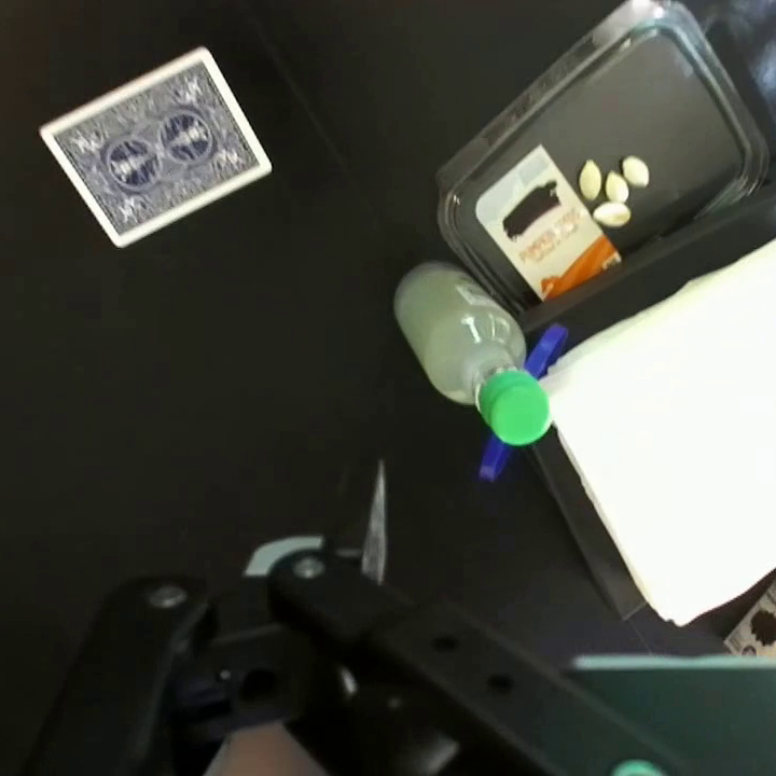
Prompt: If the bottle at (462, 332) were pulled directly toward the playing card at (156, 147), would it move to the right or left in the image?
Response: left

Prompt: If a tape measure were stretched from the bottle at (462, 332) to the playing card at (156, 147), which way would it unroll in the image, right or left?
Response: left

